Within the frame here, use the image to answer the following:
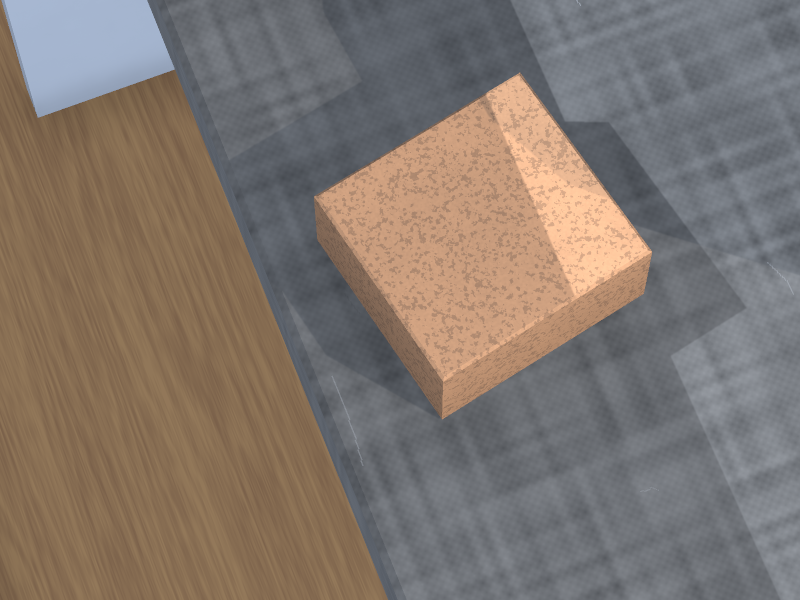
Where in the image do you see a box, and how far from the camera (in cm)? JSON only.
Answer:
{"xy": [481, 244], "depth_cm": 76.0}

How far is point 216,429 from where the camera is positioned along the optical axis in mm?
1690

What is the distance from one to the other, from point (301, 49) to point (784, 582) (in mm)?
196

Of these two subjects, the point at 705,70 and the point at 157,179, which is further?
the point at 157,179

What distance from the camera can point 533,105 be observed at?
0.774 metres

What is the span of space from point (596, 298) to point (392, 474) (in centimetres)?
7.0

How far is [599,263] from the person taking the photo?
75.8cm

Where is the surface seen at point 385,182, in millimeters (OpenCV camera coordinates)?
(-4, -30, 766)

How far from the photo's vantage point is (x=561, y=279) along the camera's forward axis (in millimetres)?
757

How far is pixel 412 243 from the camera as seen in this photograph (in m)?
0.760

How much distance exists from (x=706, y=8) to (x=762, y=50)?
0.020 meters

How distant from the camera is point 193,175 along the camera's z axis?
5.726 ft

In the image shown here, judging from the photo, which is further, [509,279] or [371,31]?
[371,31]

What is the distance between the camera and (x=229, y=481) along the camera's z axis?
1.679m

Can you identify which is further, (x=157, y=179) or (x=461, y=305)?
(x=157, y=179)

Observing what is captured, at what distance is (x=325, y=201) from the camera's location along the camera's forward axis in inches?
30.10

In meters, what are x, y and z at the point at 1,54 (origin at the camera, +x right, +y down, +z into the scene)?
(-0.237, -0.146, 1.773)

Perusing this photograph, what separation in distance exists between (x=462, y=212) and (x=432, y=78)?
0.203 ft
